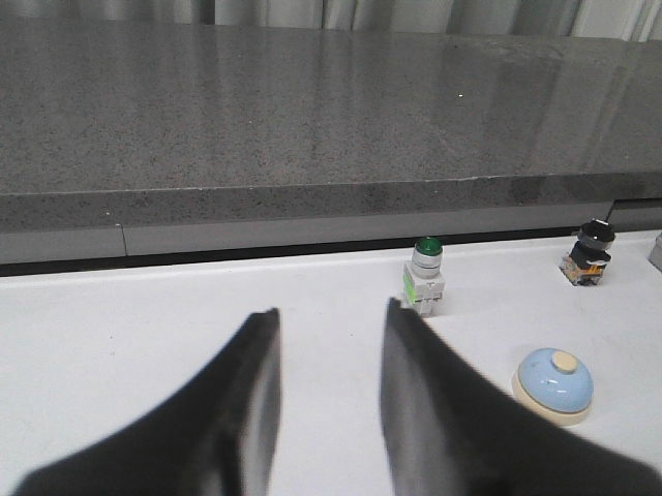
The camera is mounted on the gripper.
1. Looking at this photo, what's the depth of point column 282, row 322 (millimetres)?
490mm
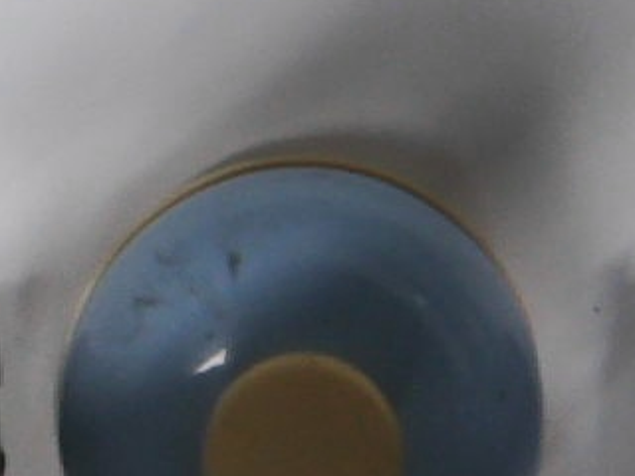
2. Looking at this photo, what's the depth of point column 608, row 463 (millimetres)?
144mm
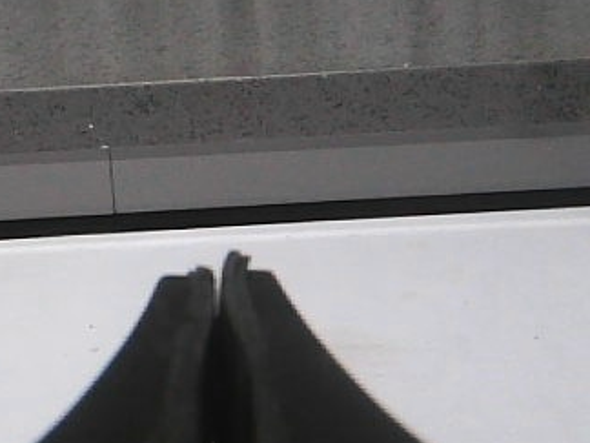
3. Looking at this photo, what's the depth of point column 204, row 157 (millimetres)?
531mm
